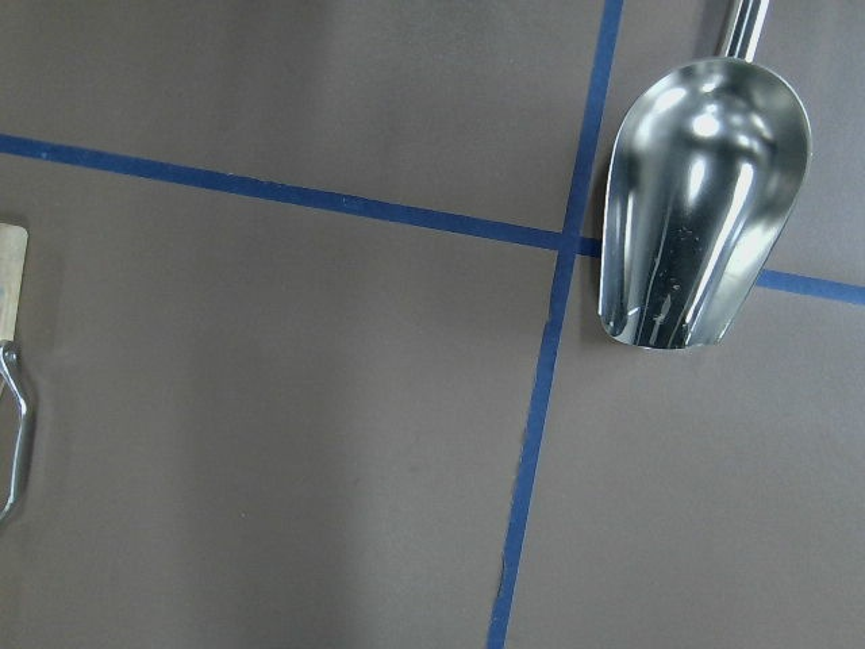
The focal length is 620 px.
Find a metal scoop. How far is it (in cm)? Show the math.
Pixel: (702, 204)
Opposite edges: (613, 142), (792, 208)
Span in the image = sqrt((792 - 613)^2 + (208 - 142)^2) = 191 px
True span: about 9.6 cm
Depth = focal length * true span / span in the image = 620 * 9.6 / 191 = 31.2 cm
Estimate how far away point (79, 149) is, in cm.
33.6
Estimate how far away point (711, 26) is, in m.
0.344
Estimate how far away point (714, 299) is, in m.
0.328
